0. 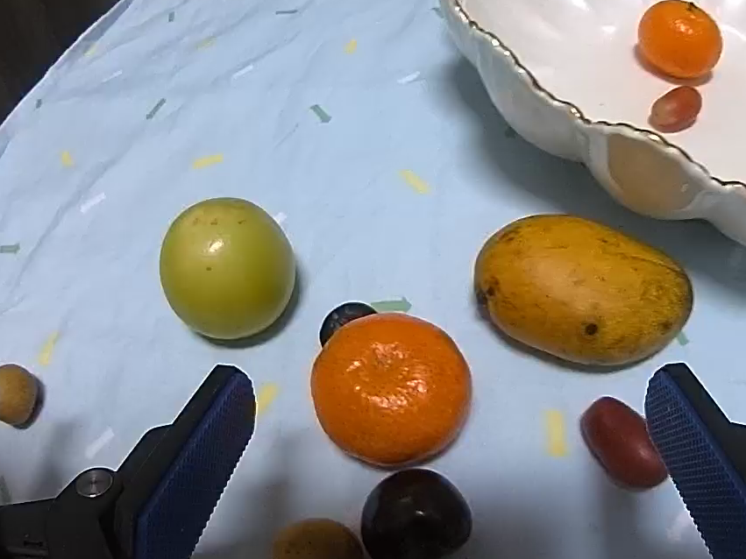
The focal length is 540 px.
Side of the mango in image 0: right.
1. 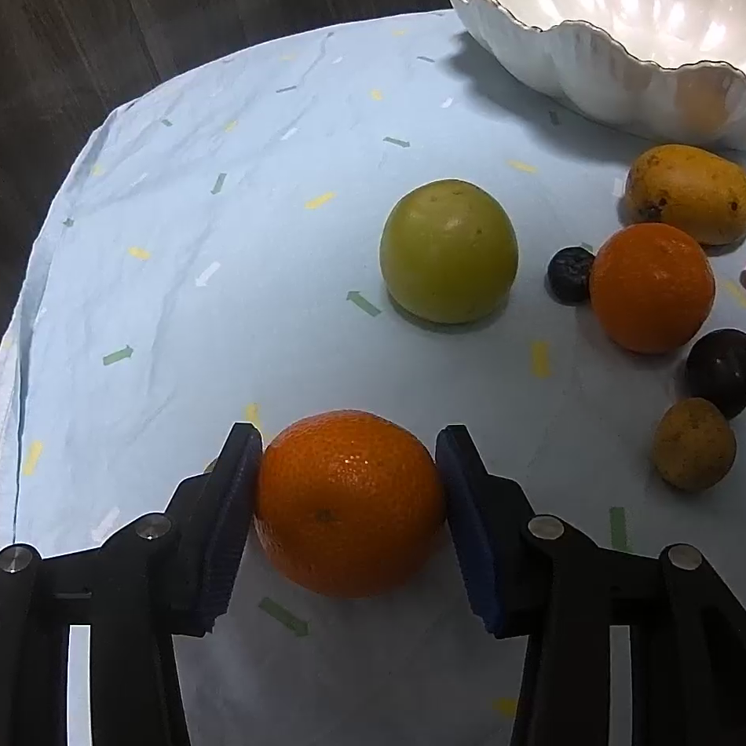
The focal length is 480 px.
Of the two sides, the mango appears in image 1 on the right.
